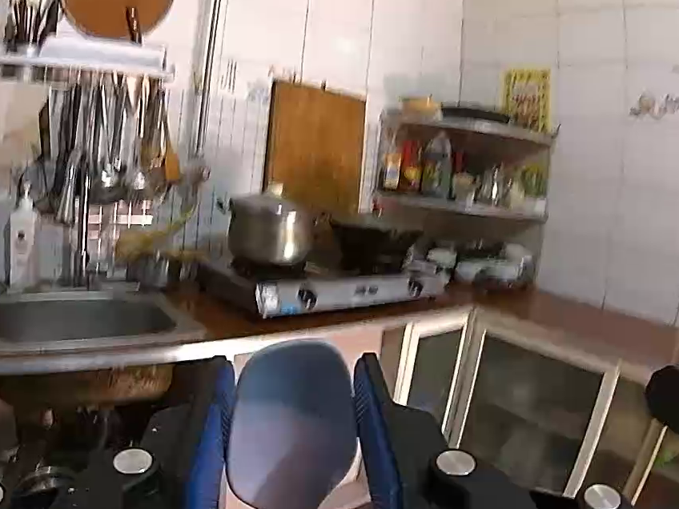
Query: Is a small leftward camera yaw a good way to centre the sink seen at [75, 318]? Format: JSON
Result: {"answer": "yes"}
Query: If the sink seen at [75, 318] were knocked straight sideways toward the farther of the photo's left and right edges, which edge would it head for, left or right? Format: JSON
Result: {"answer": "right"}
